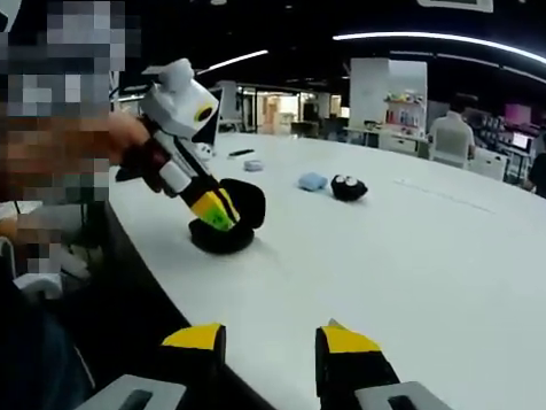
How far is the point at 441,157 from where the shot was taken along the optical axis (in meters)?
2.198

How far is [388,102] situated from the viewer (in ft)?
11.374

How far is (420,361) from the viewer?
12.6 centimetres

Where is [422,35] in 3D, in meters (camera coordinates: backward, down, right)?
(-2.637, -2.788, 2.411)

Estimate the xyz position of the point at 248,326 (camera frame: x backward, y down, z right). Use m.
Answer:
(-0.173, 0.095, -0.020)

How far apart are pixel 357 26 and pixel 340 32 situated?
384mm

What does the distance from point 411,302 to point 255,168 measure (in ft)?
1.704

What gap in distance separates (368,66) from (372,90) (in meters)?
0.613

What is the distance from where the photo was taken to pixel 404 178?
612 mm

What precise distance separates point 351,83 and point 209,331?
6022mm

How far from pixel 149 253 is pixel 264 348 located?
0.191 m

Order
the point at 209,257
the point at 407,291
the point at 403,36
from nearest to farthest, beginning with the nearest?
the point at 407,291 → the point at 209,257 → the point at 403,36

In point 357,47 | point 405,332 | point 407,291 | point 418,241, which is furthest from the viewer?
point 357,47

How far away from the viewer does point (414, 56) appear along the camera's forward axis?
12.463 feet

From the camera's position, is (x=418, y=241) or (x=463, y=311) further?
(x=418, y=241)

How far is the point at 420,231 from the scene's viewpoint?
1.044 feet

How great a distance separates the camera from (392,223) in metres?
0.344

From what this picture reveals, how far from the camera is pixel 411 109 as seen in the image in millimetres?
3209

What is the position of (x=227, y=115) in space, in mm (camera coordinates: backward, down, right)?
(-5747, -2259, -1140)

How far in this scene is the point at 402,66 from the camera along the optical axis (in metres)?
3.190

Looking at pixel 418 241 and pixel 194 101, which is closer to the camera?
pixel 194 101

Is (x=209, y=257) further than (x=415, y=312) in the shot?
Yes

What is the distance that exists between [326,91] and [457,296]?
6124 mm
